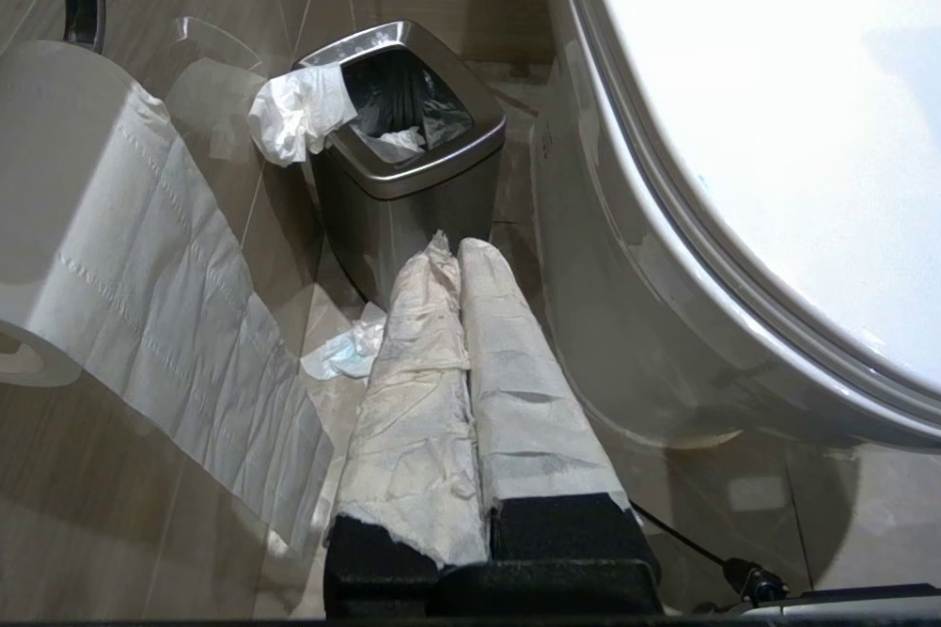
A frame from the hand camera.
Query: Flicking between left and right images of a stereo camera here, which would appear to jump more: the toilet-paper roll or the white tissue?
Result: the toilet-paper roll
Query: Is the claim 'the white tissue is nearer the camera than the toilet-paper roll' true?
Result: no
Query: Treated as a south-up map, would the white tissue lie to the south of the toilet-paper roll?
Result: yes
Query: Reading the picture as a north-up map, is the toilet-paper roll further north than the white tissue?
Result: no
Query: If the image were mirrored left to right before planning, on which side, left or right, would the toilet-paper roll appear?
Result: right
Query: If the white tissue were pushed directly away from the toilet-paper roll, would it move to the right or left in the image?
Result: right
